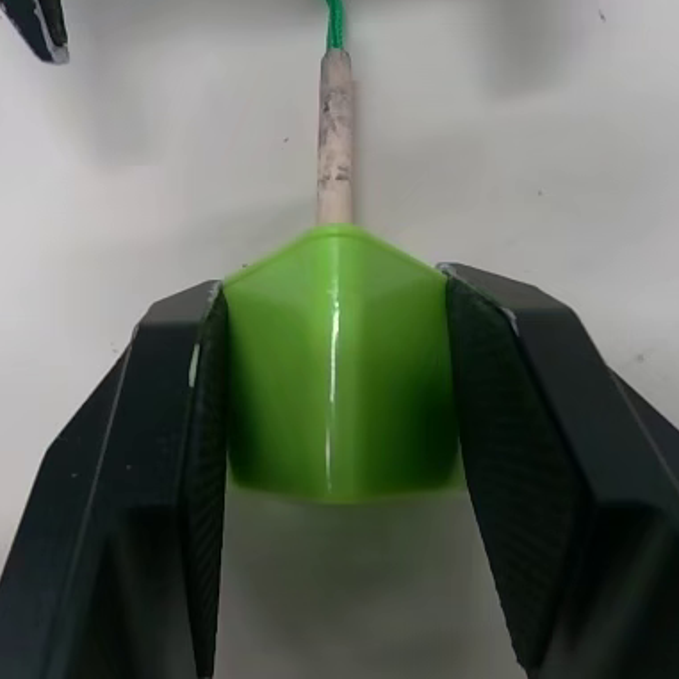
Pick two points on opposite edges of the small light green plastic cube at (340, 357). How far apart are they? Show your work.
Real size ≈ 3.3 cm
Endpoints: (337, 223), (345, 503)
Apparent size = √((345 − 337)² + (503 − 223)²) = 280 px
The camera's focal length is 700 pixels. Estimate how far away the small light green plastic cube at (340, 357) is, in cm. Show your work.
Depth = focal length × real size ÷ apparent size = 700 × 3.3 ÷ 280 = 8.2 cm
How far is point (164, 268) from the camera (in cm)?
10.6
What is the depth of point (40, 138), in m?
0.116
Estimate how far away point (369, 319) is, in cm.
8.4
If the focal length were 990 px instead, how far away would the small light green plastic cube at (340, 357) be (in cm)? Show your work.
Depth = focal length × real size ÷ apparent size = 990 × 3.3 ÷ 280 = 11.7 cm
